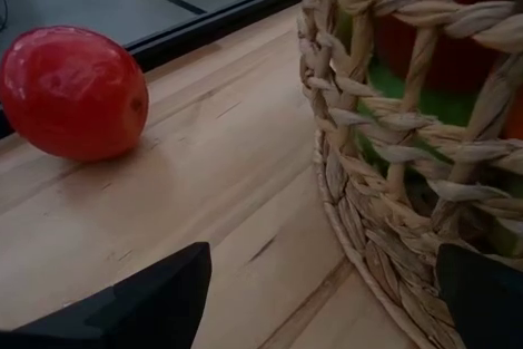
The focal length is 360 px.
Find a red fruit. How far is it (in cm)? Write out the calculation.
Location: (71, 86)
Endpoints: (72, 27), (72, 158)
Apparent span = 158 - 27 = 131 px
True span ≈ 7.5 cm
Depth = focal length · true span / apparent span = 360 · 7.5 / 131 = 20.6 cm
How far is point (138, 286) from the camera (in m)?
0.07
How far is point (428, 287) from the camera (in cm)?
17.8
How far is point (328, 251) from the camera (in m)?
0.20
